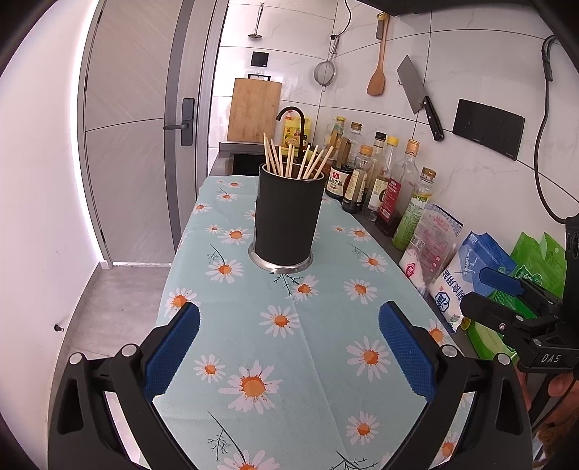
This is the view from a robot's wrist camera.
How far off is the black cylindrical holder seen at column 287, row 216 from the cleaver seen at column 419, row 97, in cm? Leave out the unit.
48

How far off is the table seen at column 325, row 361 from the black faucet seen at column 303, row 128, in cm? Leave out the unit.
106

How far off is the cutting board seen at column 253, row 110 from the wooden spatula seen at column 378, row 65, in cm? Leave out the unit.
70

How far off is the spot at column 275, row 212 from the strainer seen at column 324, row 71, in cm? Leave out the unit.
100

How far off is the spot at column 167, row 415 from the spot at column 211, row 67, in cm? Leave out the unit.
133

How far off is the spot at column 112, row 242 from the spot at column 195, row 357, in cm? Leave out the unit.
161

